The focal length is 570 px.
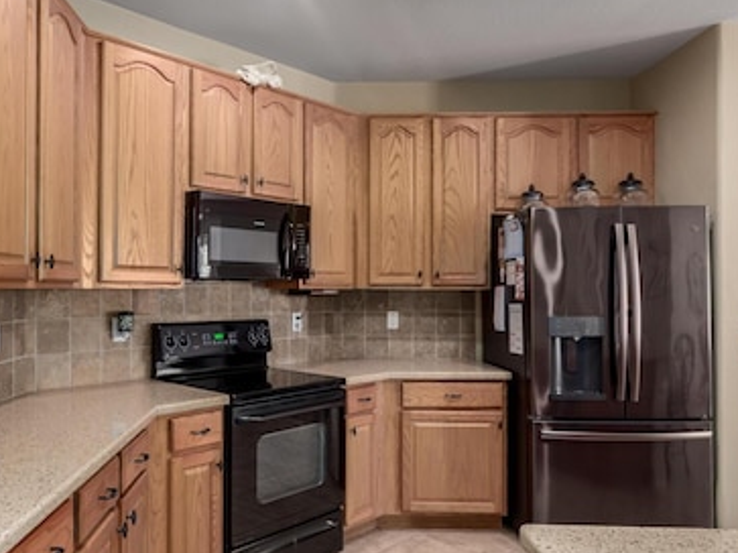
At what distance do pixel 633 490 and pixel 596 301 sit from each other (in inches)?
35.9

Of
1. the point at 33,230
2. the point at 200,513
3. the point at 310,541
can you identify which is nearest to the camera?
the point at 33,230

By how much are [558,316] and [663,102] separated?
57.5 inches

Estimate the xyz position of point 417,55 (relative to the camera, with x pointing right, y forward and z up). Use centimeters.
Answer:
(25, 326, 122)

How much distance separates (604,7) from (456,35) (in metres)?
0.66

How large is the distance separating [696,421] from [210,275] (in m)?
2.38

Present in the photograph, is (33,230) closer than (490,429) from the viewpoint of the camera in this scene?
Yes

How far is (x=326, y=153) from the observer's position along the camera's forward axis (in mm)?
3185

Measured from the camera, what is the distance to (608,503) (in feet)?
9.71

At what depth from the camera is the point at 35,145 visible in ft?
5.48

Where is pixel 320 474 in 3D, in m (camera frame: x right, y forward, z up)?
(-0.24, 2.69, -0.93)

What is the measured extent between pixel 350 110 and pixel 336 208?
607 millimetres

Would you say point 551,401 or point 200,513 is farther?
point 551,401

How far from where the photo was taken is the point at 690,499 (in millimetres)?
2968

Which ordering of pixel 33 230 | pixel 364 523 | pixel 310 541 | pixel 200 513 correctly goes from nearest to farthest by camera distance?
pixel 33 230, pixel 200 513, pixel 310 541, pixel 364 523

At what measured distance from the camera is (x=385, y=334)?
368 centimetres

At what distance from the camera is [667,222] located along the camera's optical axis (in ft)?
9.78

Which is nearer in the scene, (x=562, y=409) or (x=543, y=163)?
(x=562, y=409)

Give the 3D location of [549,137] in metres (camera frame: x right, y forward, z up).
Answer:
(1.01, 3.52, 0.80)

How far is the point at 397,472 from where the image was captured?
10.4 feet

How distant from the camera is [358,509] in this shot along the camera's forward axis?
2954 mm

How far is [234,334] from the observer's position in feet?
9.61

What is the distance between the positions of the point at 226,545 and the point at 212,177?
1590 millimetres
